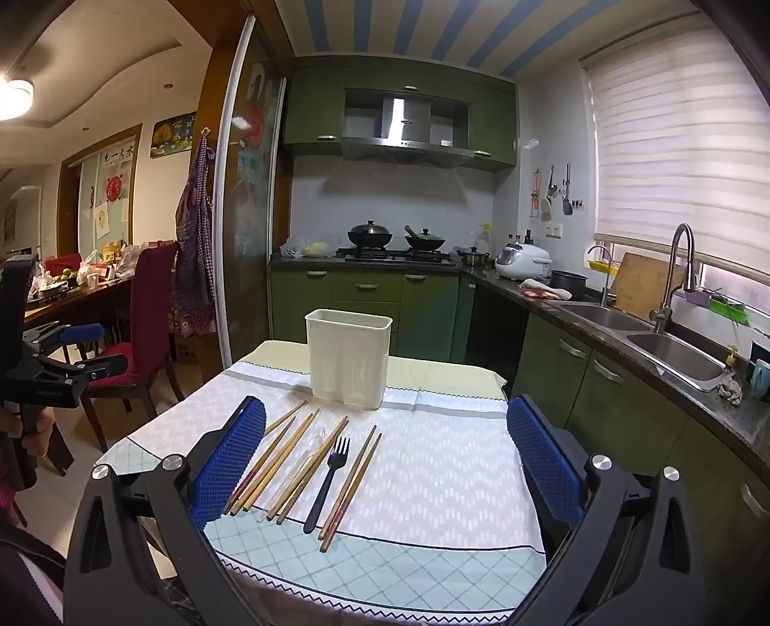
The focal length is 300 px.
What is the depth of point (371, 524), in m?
0.287
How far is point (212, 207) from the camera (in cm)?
104.2
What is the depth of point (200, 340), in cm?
142.7
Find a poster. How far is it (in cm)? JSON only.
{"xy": [172, 136], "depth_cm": 189.0}
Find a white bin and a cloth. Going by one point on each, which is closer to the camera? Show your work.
White bin: pixel (349, 344), depth ≈ 48.9 cm
Cloth: pixel (193, 277), depth ≈ 124.2 cm
Depths: 48.9 < 124.2
Closer: white bin
